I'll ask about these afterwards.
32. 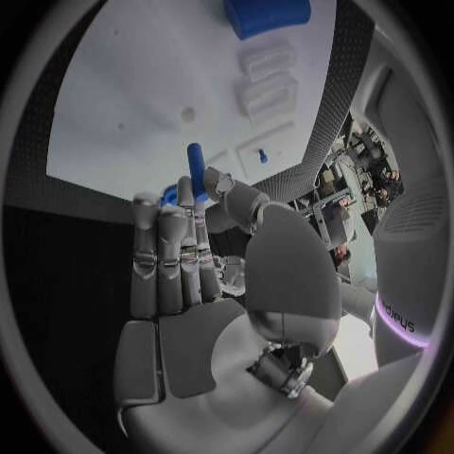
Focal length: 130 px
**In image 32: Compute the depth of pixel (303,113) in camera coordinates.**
15.5 centimetres

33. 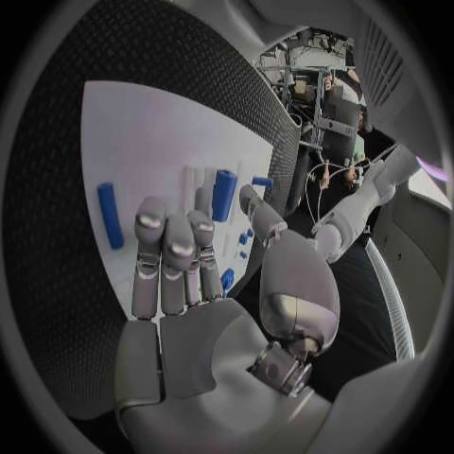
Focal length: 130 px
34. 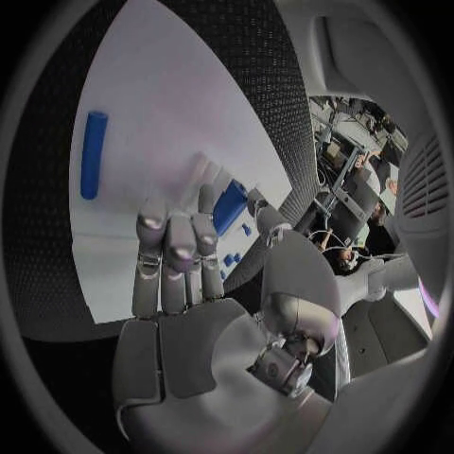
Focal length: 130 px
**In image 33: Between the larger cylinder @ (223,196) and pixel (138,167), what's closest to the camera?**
pixel (138,167)

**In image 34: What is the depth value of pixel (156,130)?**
8.3 centimetres

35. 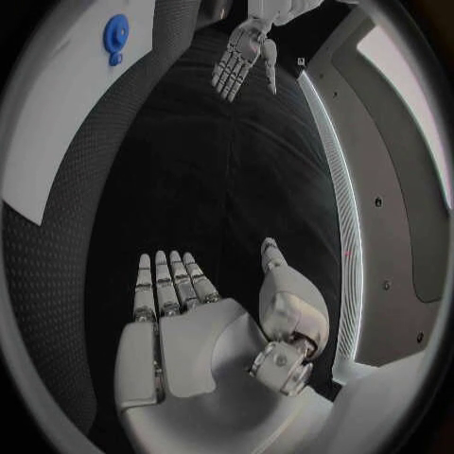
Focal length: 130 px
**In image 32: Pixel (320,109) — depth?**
15.2 centimetres

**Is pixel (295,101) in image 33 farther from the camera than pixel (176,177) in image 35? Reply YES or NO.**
YES

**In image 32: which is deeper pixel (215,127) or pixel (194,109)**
pixel (215,127)

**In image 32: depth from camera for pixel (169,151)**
16.5 centimetres

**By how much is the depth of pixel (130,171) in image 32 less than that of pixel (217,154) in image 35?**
52.6 centimetres

